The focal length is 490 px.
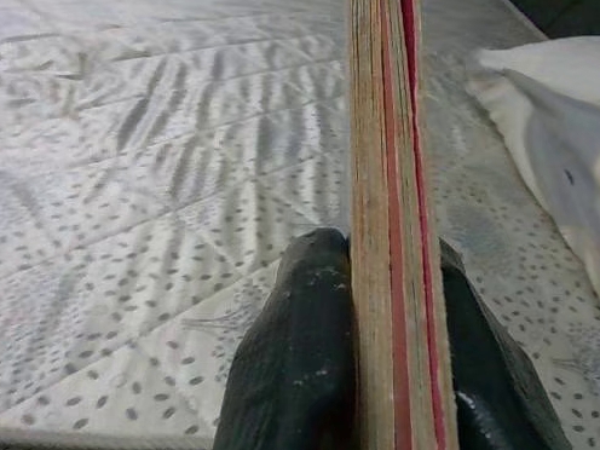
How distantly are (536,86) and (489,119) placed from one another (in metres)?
0.135

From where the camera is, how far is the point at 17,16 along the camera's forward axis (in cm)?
70.3

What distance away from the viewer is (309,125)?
0.614 metres

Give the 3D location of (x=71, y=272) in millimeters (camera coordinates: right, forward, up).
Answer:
(-173, 387, -37)

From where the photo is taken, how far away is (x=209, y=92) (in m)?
0.633

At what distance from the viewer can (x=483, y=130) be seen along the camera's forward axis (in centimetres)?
69.8

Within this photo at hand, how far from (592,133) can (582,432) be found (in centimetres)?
30.9

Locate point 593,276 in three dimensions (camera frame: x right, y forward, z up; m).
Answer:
(0.293, 0.471, -0.051)

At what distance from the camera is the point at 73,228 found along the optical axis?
42.1cm

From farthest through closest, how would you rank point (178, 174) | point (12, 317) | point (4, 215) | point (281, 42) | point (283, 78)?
point (281, 42), point (283, 78), point (178, 174), point (4, 215), point (12, 317)

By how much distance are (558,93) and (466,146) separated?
0.131m

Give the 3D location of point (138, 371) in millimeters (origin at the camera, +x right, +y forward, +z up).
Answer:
(-107, 334, -98)

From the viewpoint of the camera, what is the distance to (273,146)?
1.851 ft

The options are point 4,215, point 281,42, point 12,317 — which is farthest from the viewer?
point 281,42

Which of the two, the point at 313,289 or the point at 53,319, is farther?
the point at 53,319

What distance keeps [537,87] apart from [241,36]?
1.474 feet

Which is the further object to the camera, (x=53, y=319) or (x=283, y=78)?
(x=283, y=78)

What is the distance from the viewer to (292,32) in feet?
2.739

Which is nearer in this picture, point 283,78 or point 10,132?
point 10,132

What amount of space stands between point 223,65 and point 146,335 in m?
0.453

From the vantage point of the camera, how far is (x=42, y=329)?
347 mm

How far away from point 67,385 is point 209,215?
0.188 meters

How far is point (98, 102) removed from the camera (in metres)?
0.572
